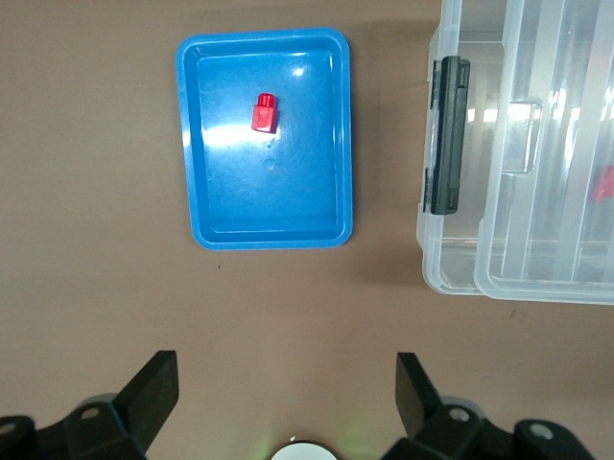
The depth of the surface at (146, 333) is 687 mm.
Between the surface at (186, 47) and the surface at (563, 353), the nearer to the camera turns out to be the surface at (186, 47).
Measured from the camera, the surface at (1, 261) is 670 mm away.
